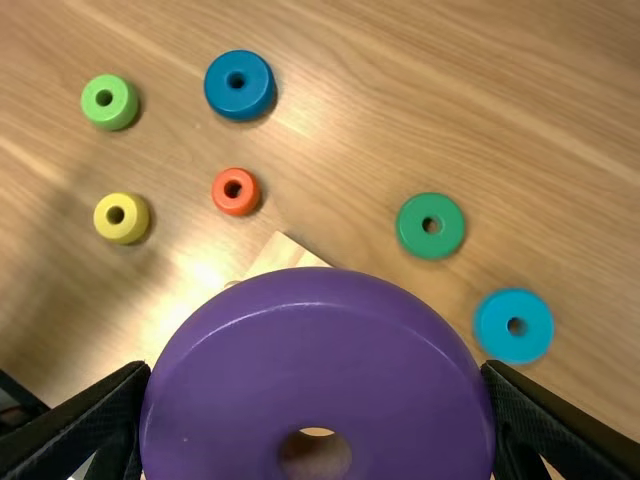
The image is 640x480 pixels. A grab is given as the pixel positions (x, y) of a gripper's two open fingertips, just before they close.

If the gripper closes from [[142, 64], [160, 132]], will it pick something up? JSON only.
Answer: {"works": false, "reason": "misses"}

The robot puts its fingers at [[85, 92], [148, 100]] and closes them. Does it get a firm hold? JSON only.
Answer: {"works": true}

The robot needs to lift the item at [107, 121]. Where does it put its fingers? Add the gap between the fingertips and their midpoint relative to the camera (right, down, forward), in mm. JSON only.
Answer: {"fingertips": [[92, 134], [138, 77]], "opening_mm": 73, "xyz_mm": [-196, -135, 382]}

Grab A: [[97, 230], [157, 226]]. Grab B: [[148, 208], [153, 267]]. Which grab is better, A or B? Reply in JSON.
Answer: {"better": "A", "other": "finger_hits_object"}

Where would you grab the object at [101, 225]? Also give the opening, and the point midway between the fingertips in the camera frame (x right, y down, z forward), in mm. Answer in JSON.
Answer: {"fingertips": [[115, 253], [139, 185]], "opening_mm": 68, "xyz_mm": [-177, -22, 367]}

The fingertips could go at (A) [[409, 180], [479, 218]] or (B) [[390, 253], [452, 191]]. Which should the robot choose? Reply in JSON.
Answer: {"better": "B", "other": "slips"}

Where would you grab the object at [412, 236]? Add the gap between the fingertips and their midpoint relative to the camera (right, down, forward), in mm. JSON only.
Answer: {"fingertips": [[400, 192], [455, 264]], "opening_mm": 79, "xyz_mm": [100, -12, 343]}

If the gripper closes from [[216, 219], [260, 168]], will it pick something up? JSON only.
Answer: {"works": true}

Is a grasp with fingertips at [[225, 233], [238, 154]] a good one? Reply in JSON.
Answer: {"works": true}

